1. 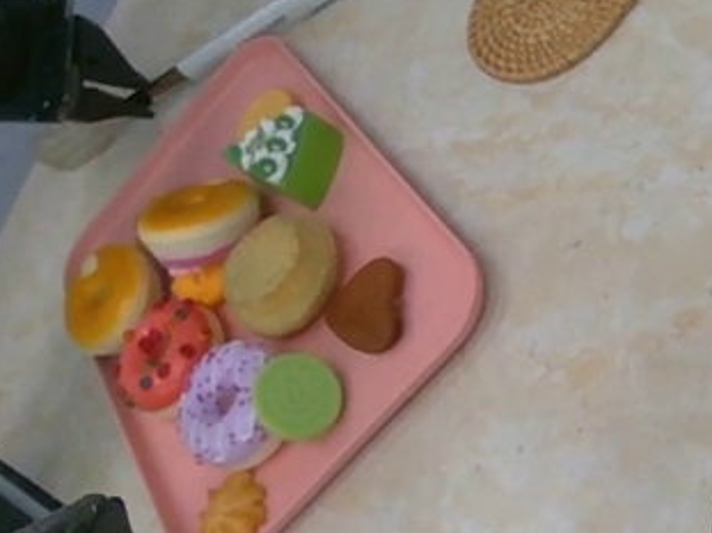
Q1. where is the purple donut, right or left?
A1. Left.

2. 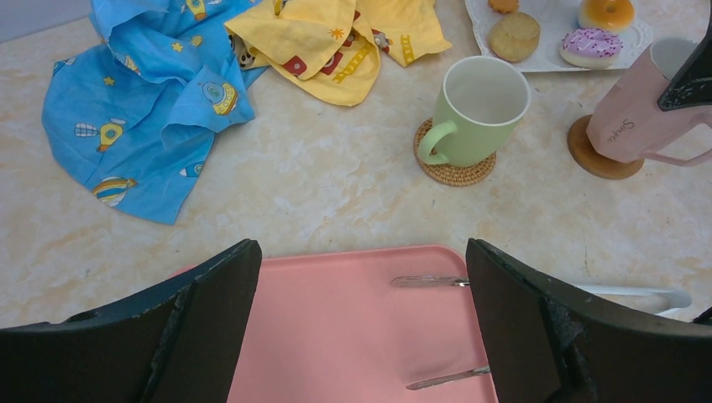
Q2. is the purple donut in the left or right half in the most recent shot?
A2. Right.

